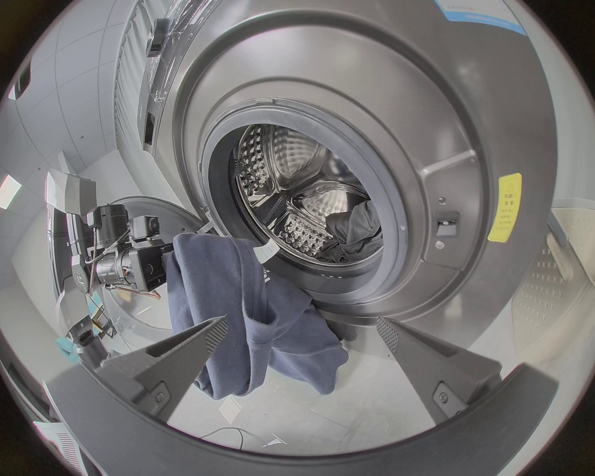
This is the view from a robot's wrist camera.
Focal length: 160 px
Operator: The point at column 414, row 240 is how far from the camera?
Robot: I'd say 12.5 centimeters.
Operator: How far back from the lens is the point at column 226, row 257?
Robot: Roughly 18.0 centimeters from the viewpoint.
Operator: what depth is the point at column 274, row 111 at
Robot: Maybe 11.1 centimeters.
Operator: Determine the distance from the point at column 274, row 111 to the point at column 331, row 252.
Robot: Somewhere around 34.4 centimeters.
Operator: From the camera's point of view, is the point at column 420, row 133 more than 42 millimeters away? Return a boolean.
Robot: true
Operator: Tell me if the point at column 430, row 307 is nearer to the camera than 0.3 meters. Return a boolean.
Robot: true
